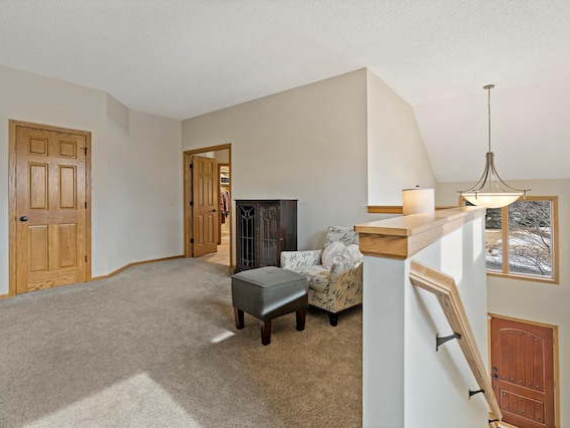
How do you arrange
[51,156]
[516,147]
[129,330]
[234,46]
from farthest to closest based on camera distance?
1. [516,147]
2. [51,156]
3. [234,46]
4. [129,330]

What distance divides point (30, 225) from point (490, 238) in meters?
7.49

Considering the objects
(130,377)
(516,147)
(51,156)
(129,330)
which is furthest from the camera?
(516,147)

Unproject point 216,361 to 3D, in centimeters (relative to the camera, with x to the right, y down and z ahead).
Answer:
(-48, 102, 213)

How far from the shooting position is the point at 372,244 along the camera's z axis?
92 cm

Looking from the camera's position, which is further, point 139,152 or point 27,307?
point 139,152

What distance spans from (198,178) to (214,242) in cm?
140

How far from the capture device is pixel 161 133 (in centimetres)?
565

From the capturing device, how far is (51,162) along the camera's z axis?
3.93 meters

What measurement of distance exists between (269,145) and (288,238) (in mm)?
1475

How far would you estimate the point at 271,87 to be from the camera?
4222 millimetres

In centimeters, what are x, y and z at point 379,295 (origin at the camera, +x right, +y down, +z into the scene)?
(28, 25, 93)

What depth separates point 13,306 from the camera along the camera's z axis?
10.6 ft

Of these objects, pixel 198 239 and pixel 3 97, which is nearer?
pixel 3 97

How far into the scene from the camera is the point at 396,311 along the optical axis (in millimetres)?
893

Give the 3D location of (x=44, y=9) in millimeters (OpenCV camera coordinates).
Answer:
(-1997, -1696, 2540)

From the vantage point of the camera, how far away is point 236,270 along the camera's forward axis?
4437 mm

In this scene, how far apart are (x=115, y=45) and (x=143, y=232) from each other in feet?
10.2

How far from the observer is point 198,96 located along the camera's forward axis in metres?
4.60

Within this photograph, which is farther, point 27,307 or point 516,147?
point 516,147

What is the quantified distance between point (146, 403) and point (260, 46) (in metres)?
3.13

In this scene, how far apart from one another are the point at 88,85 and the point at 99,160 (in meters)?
1.00

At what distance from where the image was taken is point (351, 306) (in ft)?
9.75
